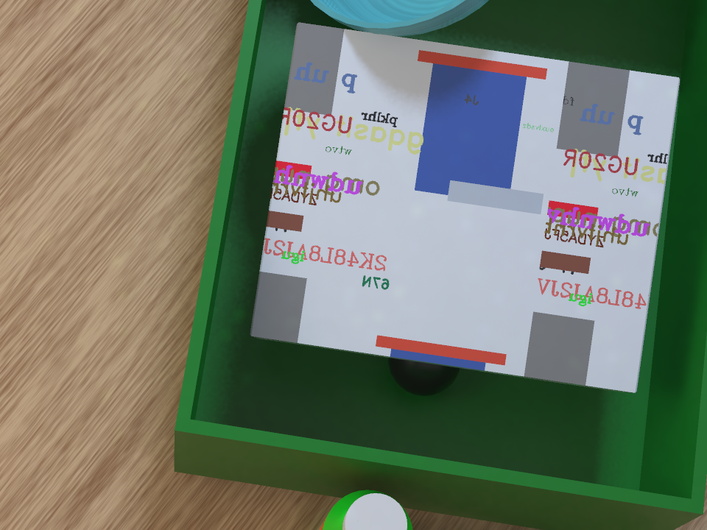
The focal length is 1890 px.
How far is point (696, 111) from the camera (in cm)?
105.4
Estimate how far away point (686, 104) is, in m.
1.083
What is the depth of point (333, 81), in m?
0.964
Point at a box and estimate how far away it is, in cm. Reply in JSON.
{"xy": [465, 207], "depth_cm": 96.0}
